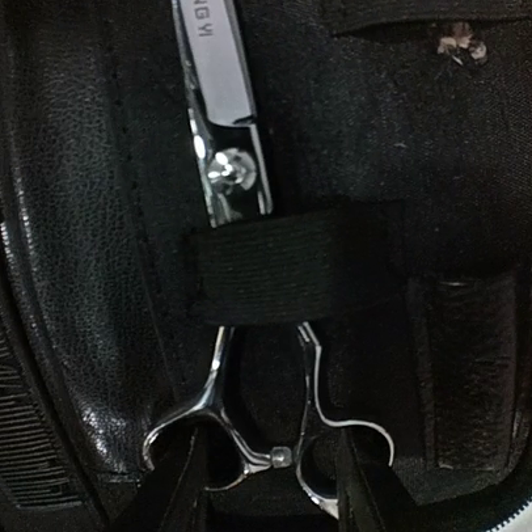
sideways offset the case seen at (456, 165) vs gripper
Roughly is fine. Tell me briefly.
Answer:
Looks like 3 centimeters to the right.
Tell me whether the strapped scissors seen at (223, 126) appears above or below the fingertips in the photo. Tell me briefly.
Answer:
The strapped scissors seen at (223, 126) appears above the fingertips in the photo.
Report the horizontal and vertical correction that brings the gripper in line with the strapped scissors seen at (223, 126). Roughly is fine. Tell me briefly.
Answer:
That's 1 centimeter to the left and 7 centimeters up.
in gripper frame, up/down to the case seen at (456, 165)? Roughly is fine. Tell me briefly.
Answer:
6 centimeters up.
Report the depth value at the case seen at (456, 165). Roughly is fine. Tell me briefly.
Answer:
Its depth is about 8 centimeters.
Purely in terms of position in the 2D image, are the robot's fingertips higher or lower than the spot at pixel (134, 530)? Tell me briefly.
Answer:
The robot's fingertips are higher in the 2D image.
